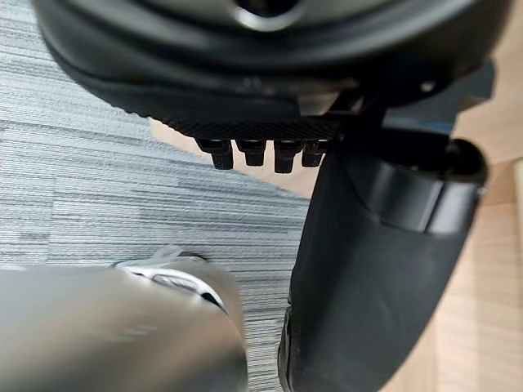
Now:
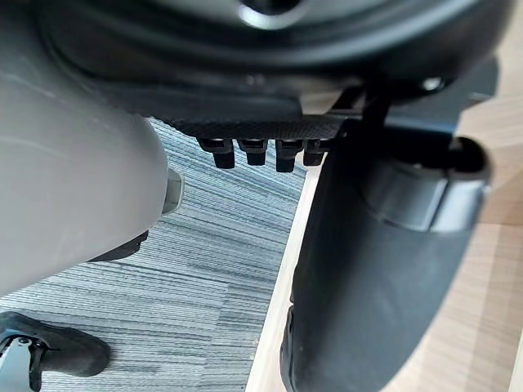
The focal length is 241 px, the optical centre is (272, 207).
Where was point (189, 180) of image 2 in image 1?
[219, 241]
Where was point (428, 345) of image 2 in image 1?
[461, 343]
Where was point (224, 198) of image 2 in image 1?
[251, 247]
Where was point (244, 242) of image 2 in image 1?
[279, 279]
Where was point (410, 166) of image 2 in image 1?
on the gripper
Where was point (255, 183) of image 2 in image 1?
[273, 225]
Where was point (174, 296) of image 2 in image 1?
hidden
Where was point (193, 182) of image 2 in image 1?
[222, 242]
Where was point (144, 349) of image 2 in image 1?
out of view
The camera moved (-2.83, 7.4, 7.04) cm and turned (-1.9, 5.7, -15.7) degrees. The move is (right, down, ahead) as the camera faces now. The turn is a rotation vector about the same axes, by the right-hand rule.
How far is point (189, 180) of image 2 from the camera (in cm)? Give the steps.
Same point in image 1: (219, 241)
Lens distortion: small
With the camera's turn undone = (219, 241) rotated by (1.9, -5.7, 15.7) degrees = (187, 215)
Parallax in y = 215 - 180 = 35 px
Pixels from centre = 215 - 207 = 8 px
Depth = (focal length * move down - pixels from centre * move ahead) / parallax = (241 * 7.4 - 8 * 7.04) / 35 = (1783.4 - 56.32) / 35 = 1727.08 / 35 = 49.3 cm
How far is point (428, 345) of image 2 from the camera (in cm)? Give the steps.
Same point in image 1: (461, 343)
Lens distortion: small
With the camera's turn undone = (461, 343) rotated by (1.9, -5.7, 15.7) degrees = (384, 364)
Parallax in x = 384 - 428 = -44 px
Pixels from centre = 384 - 272 = 112 px
Depth = (focal length * move right - pixels from centre * move ahead) / parallax = (241 * (-2.83) - 112 * 7.04) / (-44) = (-682.03 - 788.48) / (-44) = -1470.51 / (-44) = 33.4 cm
